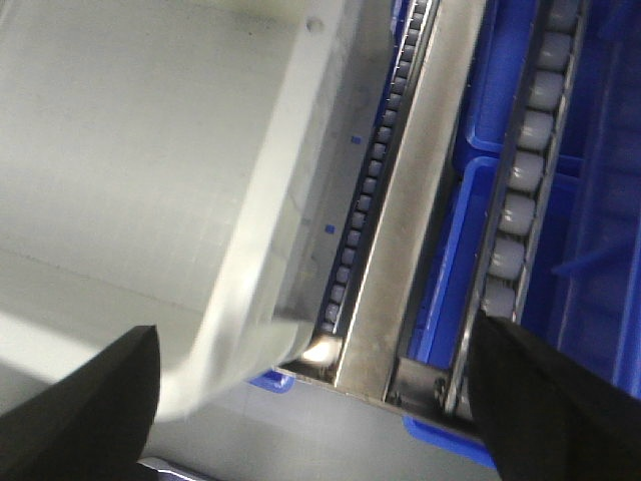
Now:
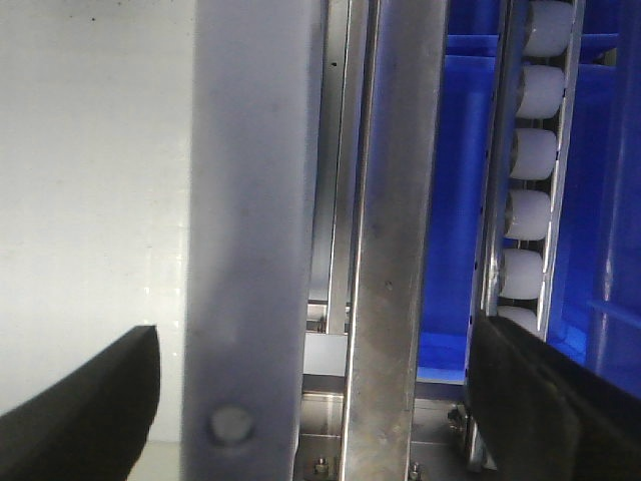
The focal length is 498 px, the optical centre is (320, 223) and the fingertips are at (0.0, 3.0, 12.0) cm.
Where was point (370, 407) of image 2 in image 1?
[370, 317]
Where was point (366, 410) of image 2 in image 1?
[366, 319]
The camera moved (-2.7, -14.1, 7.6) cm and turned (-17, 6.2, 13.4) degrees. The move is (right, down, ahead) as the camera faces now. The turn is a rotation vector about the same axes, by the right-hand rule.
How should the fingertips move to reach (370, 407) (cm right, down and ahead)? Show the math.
Match in image 1: (370, 317)
Lens distortion: small
Without the rotation = (370, 317) rotated by (17, -6.2, -13.4) degrees = (319, 161)
Parallax in y = 161 - 407 = -246 px
Pixels from centre = 161 - 223 = -62 px
Depth = (focal length * move down - pixels from centre * move ahead) / parallax = (498 * (-14.1) - (-62) * 7.6) / (-246) = (-7021.8 - (-471.2)) / (-246) = -6550.6 / (-246) = 26.6 cm
Right of the camera = (x - centre x) * depth / focal length = (370 - 320) * 26.6 / 498 = 2.7 cm
Down from the camera = (y - centre y) * depth / focal length = (407 - 223) * 26.6 / 498 = 9.8 cm
From the fingertips = (right, down, depth) - fingertips = (2.7, 9.8, 26.6) - (0.0, 3.0, 12.0) = (2.7, 6.8, 14.6) cm
Between the fingers? no
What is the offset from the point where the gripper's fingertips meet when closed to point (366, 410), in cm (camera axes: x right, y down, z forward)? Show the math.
Match in image 1: (366, 319)
Lens distortion: small
Without the rotation = (366, 319) rotated by (17, -6.2, -13.4) degrees = (315, 164)
Parallax in y = 164 - 410 = -246 px
Pixels from centre = 164 - 223 = -59 px
Depth = (focal length * move down - pixels from centre * move ahead) / parallax = (498 * (-14.1) - (-59) * 7.6) / (-246) = (-7021.8 - (-448.4)) / (-246) = -6573.4 / (-246) = 26.7 cm
Right of the camera = (x - centre x) * depth / focal length = (366 - 320) * 26.7 / 498 = 2.5 cm
Down from the camera = (y - centre y) * depth / focal length = (410 - 223) * 26.7 / 498 = 10.0 cm
From the fingertips = (right, down, depth) - fingertips = (2.5, 10.0, 26.7) - (0.0, 3.0, 12.0) = (2.5, 7.0, 14.7) cm
Between the fingers? no
